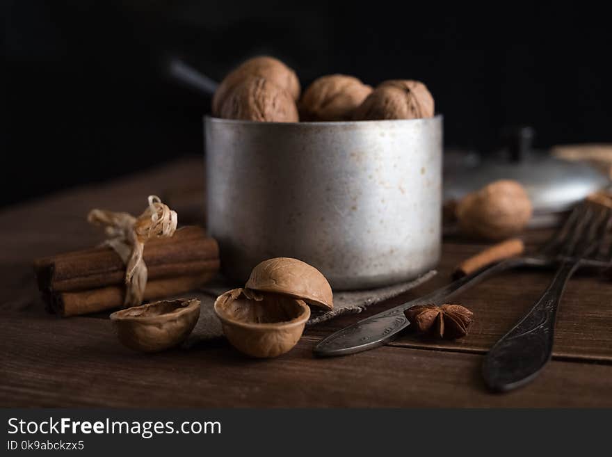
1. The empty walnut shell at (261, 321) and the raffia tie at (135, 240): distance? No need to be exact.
77 millimeters
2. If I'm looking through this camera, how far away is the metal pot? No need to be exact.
478 millimeters
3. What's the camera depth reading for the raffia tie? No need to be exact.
472 millimeters
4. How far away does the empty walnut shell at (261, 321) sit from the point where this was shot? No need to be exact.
434 millimeters
